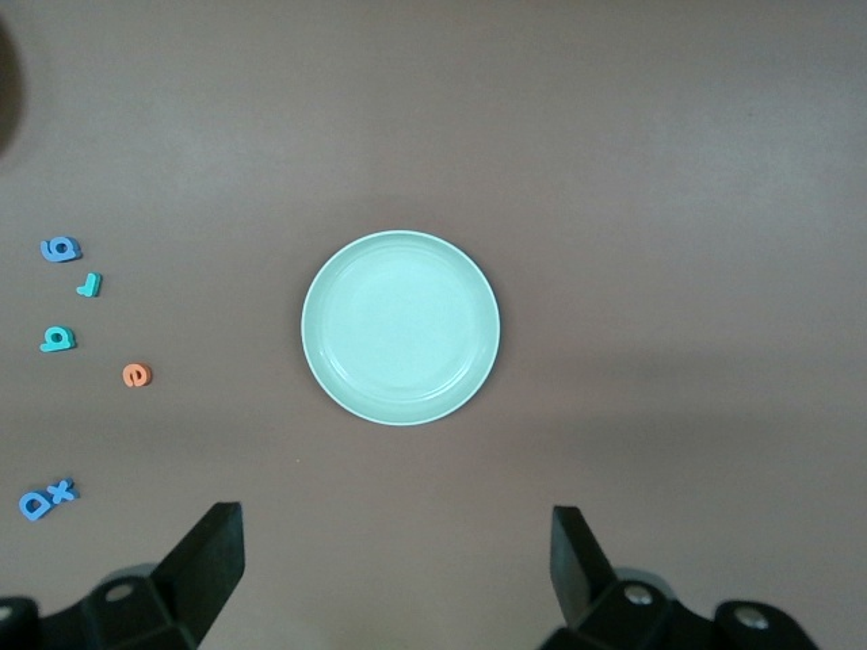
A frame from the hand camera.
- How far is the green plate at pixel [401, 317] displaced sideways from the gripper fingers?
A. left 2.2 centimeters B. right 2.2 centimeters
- A
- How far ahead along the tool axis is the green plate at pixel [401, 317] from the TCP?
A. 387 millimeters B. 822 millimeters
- A
